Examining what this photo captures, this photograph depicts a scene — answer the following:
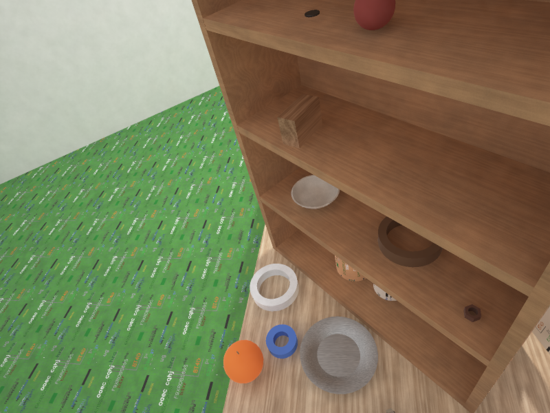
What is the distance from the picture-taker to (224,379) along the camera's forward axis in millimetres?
1328

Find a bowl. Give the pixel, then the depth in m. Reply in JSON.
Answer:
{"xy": [313, 193], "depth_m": 0.723}

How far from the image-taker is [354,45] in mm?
346

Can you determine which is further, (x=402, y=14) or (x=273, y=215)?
(x=273, y=215)

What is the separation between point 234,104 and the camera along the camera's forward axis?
605 millimetres

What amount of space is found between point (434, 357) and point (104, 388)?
4.269 ft

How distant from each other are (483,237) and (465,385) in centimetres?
36.0

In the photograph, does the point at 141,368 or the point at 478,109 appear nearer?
the point at 478,109

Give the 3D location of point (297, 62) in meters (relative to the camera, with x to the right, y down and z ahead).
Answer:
(0.041, -0.263, 0.652)

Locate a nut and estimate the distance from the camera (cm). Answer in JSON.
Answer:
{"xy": [474, 310], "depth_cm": 49.6}

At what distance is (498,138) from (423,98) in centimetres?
11.0

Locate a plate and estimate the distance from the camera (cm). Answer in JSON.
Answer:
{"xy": [339, 355], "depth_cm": 68.2}

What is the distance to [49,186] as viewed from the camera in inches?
98.21

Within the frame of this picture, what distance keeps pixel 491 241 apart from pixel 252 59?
0.440 meters

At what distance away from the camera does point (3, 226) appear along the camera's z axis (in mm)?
2268

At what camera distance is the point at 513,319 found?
48.2cm

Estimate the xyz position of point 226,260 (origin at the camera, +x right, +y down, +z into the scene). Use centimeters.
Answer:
(-23.5, 26.1, 171.9)

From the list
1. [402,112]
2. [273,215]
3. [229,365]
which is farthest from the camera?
[273,215]

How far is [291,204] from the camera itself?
0.718m

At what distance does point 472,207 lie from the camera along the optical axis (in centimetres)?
40.4
